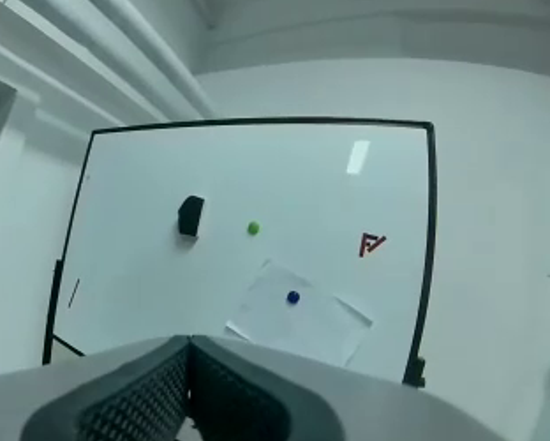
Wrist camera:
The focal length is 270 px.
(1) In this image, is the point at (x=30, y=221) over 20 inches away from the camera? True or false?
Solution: true
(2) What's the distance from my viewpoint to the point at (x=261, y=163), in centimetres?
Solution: 75.2 centimetres
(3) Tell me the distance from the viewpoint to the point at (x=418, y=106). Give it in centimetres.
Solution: 141.0 centimetres
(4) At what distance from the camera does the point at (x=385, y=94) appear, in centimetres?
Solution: 146.4 centimetres
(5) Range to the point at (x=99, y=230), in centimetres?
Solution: 81.5 centimetres
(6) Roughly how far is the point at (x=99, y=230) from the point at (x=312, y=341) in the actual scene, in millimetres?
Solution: 780 millimetres
